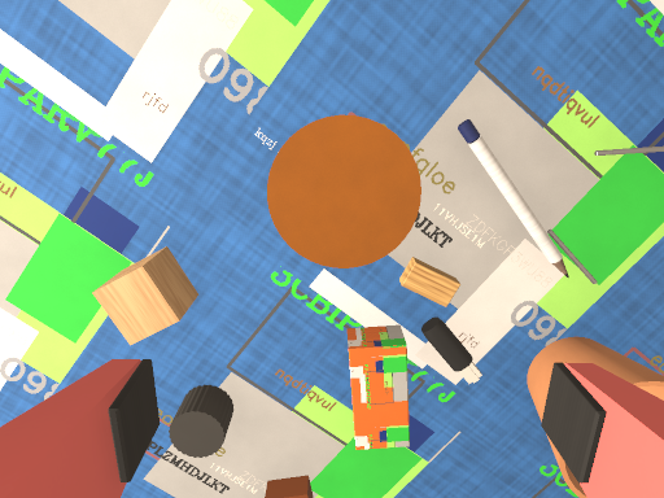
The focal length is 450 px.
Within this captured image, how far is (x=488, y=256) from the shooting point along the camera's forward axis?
308mm

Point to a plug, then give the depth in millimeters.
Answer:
(450, 349), 313 millimeters

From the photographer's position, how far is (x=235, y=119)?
281mm

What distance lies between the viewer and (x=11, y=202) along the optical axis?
0.970 feet

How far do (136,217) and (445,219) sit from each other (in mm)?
206

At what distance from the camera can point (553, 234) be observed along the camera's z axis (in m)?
0.300

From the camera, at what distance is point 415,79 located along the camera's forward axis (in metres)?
0.275

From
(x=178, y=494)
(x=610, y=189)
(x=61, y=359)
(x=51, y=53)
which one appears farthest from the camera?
(x=178, y=494)

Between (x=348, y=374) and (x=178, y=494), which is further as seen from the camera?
(x=178, y=494)

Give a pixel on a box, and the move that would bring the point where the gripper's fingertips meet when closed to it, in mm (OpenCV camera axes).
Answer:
(379,387), offset (27, 61, 203)

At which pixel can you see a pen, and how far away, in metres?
[511, 193], 0.286 metres

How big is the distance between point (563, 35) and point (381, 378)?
24.0 centimetres

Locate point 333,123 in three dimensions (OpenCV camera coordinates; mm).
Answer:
(1, -78, 278)

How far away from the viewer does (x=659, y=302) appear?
0.318 m

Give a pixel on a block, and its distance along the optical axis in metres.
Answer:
(429, 282), 0.299 metres

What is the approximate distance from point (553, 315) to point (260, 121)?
24.4cm

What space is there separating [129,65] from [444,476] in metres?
0.375

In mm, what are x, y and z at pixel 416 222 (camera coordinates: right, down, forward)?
(57, -18, 301)

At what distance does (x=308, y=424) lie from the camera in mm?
347

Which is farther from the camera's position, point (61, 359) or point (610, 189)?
point (61, 359)

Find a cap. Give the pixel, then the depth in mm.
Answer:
(201, 422), 308 mm

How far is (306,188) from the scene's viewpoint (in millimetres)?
290

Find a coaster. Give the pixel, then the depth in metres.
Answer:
(344, 191), 0.290 metres
